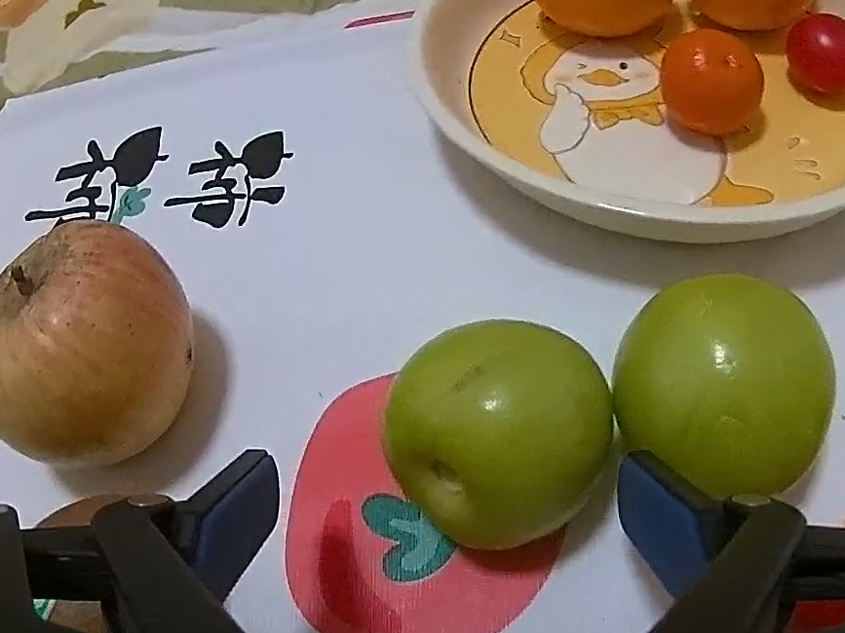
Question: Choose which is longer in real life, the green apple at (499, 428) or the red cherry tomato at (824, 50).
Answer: The green apple.

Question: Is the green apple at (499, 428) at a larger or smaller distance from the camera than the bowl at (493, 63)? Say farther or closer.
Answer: Closer.

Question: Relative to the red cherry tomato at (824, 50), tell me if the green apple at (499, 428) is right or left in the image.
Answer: Left.

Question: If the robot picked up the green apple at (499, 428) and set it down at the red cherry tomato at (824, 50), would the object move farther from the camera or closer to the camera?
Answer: Farther.

